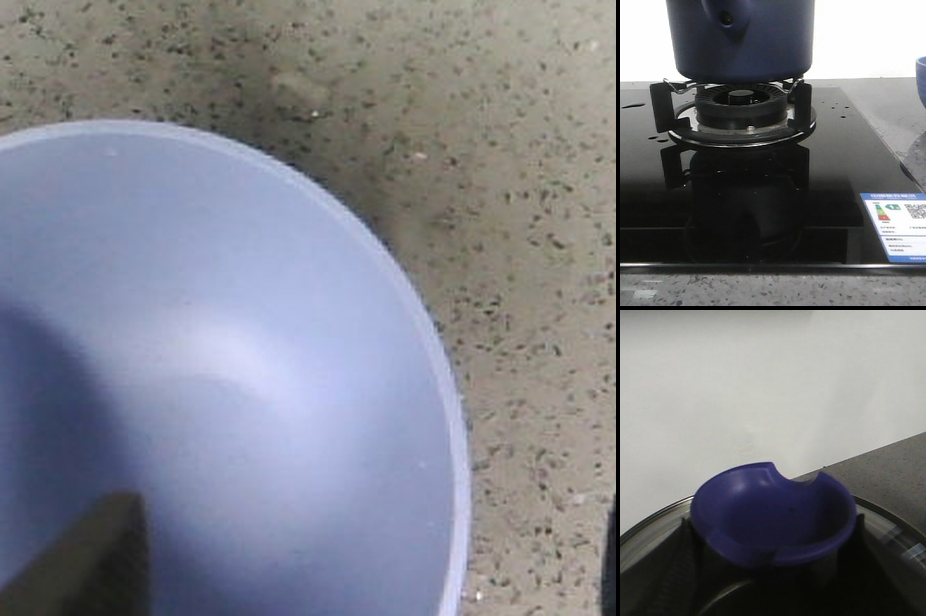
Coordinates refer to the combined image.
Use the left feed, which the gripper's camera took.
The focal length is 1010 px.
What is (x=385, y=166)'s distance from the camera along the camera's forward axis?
276 mm

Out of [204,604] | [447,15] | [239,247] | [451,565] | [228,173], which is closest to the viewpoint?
[451,565]

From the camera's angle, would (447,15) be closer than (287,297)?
No

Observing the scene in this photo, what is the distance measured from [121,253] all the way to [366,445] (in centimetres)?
7.4

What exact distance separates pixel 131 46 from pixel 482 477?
0.158 m

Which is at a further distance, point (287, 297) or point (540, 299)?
point (540, 299)

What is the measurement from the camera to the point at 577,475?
0.249 metres

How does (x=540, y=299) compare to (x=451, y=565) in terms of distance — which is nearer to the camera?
(x=451, y=565)

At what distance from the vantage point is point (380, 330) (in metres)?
0.212

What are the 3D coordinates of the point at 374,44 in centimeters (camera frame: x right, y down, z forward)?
(1.9, -7.5, 28.5)

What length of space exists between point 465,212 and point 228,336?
7.1cm

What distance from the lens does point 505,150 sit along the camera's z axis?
0.890ft

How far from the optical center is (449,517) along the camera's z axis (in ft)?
0.626

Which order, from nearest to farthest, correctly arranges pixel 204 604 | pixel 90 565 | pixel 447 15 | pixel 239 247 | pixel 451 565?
1. pixel 90 565
2. pixel 451 565
3. pixel 239 247
4. pixel 204 604
5. pixel 447 15

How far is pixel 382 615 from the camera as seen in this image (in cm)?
21.2

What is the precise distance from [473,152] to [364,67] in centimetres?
4.0

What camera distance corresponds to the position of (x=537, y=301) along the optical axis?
0.260 meters

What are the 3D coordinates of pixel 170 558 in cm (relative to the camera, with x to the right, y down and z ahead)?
(-3.4, 6.3, 26.2)

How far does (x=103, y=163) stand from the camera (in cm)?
22.1

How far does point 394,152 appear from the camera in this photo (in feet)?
0.907

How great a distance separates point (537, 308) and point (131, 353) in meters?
0.106

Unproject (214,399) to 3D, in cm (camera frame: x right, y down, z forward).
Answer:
(-2.4, 2.4, 26.5)

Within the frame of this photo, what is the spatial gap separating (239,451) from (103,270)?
0.057 metres
